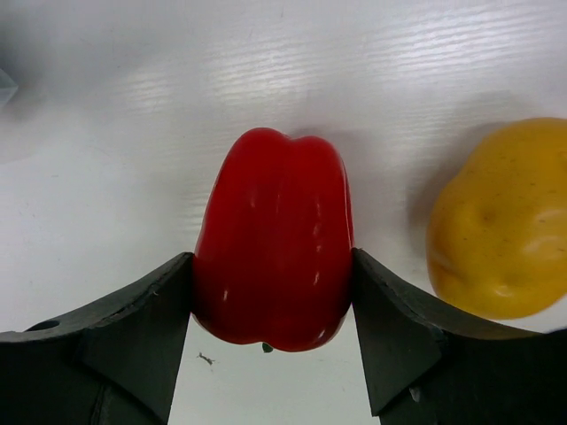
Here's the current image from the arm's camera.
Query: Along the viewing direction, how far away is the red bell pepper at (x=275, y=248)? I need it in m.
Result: 0.128m.
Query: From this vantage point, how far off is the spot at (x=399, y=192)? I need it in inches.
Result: 7.4in.
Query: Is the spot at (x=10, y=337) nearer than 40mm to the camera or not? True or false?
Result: False.
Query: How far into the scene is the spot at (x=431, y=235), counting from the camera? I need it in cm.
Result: 15.9cm.
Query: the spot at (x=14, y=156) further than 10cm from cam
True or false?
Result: True.
